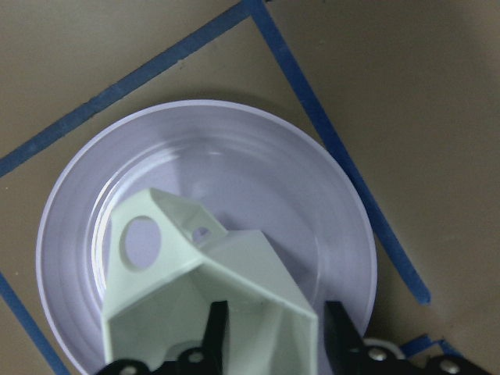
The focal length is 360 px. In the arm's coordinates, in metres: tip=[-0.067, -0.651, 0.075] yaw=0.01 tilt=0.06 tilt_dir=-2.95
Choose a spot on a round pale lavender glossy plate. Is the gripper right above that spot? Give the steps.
Round pale lavender glossy plate: pixel (312, 180)
Spot straight below the gripper: (280, 318)
Offset right in the image ≈ 0.020 m
Offset up in the image ≈ 0.056 m
Image right, in the arm's axes = (cos(yaw), sin(yaw)) = (cos(0.01), sin(0.01)) = (1.000, 0.010)
Image up, in the arm's axes = (-sin(yaw), cos(yaw)) = (-0.010, 1.000)
Move = offset right · image right + offset up · image up = 0.020 · (1.000, 0.010) + 0.056 · (-0.010, 1.000) = (0.019, 0.056) m
Goal = tip + move = (-0.067, -0.651) + (0.019, 0.056) = (-0.048, -0.595) m
Distance to move = √(0.019² + 0.056²) = 0.059 m
Lined up (within 0.02 m)? 0.059 ≥ 0.02, so no
